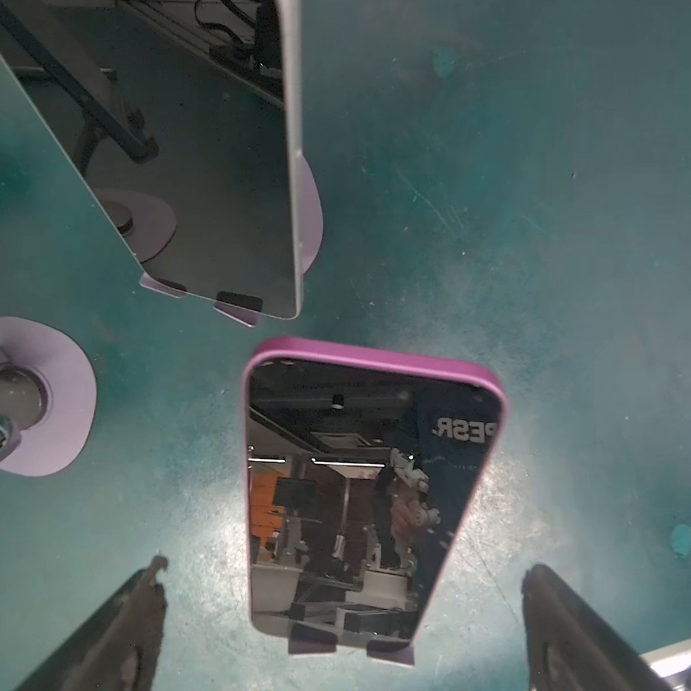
The purple phone at <372, 430>: how far in front of the fingers, along the direction the hand points? Round it.
4 cm

With a tolerance of 2.9 cm, is the gripper pointed at the purple phone at <372, 430>?
yep

Q: in the end effector's frame, how should the end effector translate to align with the purple-cased phone at <290, 348>? Round it.
left: 1 cm, up: 4 cm

How much does the wrist need to advance for the fingertips to be even with the purple-cased phone at <290, 348>? Round it.
4 cm

